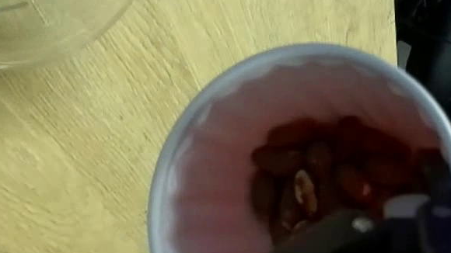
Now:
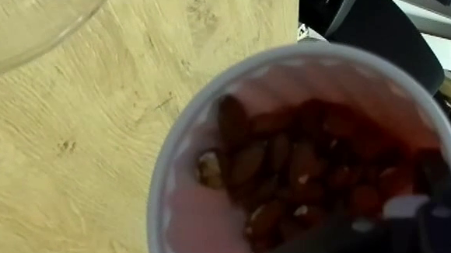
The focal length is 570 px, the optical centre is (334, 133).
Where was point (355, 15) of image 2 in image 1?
out of view
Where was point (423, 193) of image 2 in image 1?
on the gripper
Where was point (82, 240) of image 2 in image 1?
out of view
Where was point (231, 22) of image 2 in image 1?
hidden
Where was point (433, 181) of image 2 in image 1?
on the gripper
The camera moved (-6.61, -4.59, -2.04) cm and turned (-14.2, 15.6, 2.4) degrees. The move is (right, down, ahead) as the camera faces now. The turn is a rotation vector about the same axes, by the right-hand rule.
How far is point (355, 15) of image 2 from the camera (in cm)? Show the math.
In image 1: out of view, so can't triangulate
Estimated depth ≈ 157.4 cm
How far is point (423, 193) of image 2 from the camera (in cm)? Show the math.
In image 1: it moves with the camera, so can't triangulate
Estimated depth ≈ 14.8 cm
